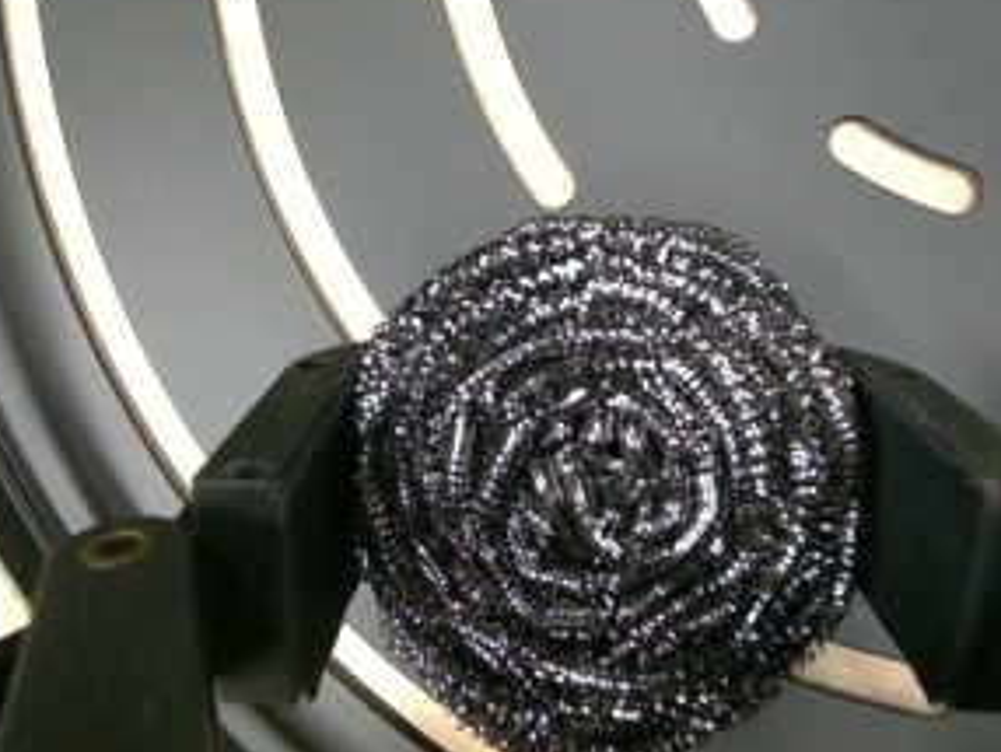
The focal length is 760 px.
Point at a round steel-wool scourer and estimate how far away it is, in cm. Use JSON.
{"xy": [607, 414], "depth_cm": 7.5}
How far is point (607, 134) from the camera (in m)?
0.13
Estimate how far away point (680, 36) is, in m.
0.13
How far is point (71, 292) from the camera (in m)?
0.14
